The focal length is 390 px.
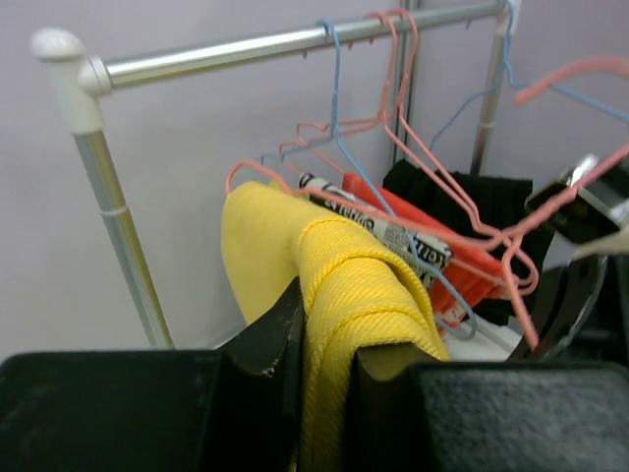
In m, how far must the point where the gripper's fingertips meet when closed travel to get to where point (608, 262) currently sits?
0.133

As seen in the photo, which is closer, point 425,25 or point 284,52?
point 284,52

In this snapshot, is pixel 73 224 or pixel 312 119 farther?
pixel 312 119

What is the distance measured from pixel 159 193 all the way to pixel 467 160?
0.568m

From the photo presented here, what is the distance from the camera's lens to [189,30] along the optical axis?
48.8cm

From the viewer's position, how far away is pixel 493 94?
1.686 feet

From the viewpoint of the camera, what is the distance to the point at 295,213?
0.520 ft

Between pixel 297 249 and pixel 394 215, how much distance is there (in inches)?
13.88

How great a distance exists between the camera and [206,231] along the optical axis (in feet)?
2.086

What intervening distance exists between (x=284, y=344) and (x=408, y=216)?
40.9cm

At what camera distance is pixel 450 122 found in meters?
0.732

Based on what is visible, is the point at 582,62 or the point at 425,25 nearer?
the point at 425,25

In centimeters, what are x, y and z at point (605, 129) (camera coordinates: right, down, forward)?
(41.8, -15.7, 55.4)

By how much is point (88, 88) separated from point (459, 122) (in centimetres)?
65.1

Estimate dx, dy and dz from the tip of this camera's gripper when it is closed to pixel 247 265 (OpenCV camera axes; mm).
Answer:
(-38, -5, 46)

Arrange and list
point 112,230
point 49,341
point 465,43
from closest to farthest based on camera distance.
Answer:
1. point 112,230
2. point 49,341
3. point 465,43

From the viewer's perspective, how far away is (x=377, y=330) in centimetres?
7.9

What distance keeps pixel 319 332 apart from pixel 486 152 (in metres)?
0.571

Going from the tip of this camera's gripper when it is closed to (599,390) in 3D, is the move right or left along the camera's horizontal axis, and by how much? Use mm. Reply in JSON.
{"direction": "right", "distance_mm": 22}

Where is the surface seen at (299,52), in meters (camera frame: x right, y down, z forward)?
(-0.018, -0.164, 0.341)

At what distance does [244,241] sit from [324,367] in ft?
0.417

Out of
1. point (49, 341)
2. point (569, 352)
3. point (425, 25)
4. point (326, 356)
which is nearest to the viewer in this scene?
point (326, 356)

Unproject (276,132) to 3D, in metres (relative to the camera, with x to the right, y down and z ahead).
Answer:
(-0.071, -0.172, 0.634)

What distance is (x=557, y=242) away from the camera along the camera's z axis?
2.209 ft

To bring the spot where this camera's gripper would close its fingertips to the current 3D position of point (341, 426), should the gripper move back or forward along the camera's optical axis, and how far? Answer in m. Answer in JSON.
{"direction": "back", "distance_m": 0.073}

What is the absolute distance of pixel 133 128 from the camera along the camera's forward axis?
19.62 inches

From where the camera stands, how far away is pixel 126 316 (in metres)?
0.613
